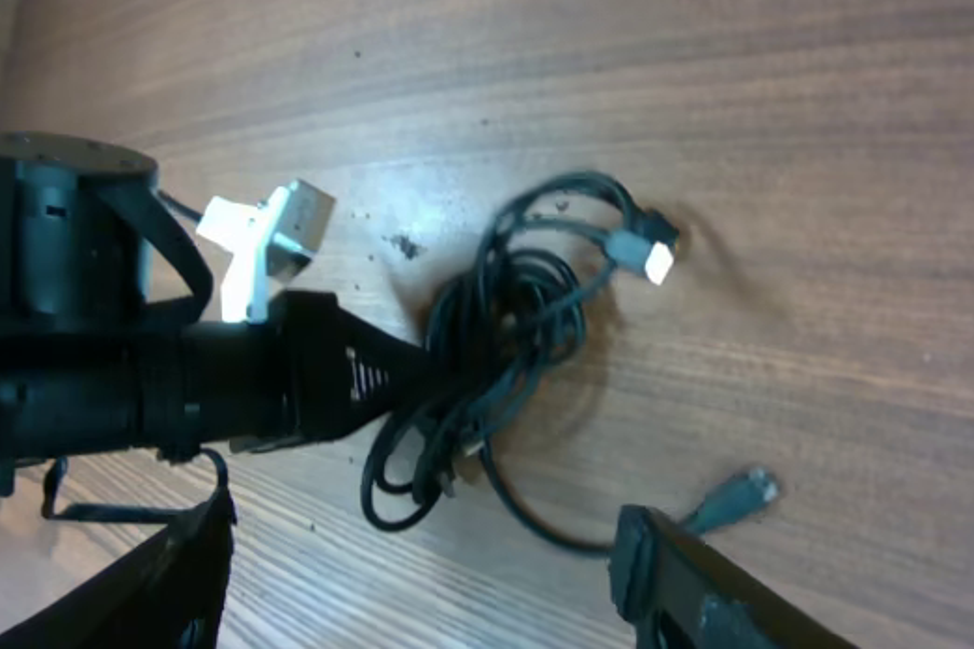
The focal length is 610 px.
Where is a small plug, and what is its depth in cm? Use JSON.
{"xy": [642, 248], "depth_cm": 28.4}
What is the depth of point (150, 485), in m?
0.492
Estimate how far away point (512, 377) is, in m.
0.323
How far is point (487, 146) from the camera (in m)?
0.360
